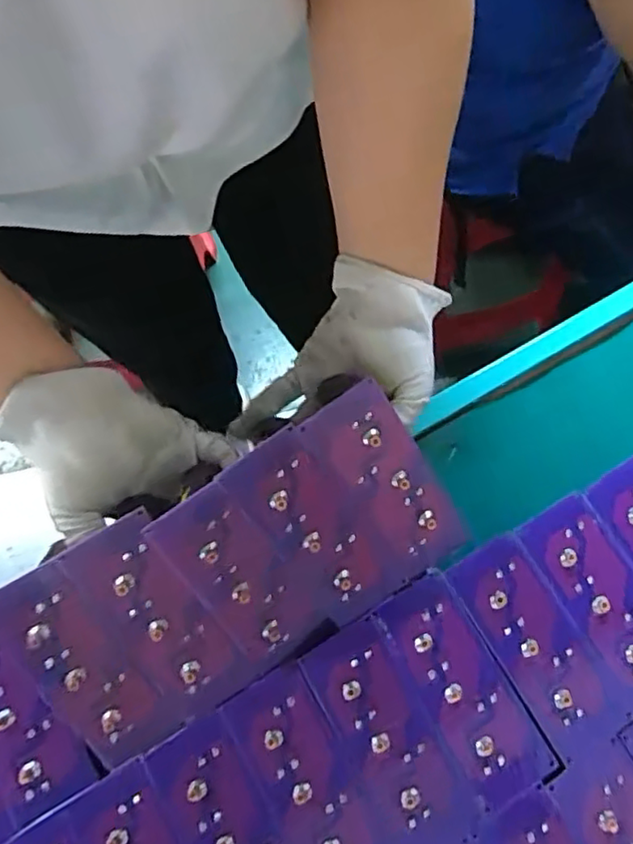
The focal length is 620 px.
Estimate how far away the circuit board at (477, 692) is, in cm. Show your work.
Edge pixels: (401, 590), (522, 792)
Physical span ≈ 14.9 cm
Span in the image = √((522 - 401)² + (792 - 590)²) = 235 px
Depth = focal length · physical span / span in the image = 620 · 14.9 / 235 = 39.3 cm
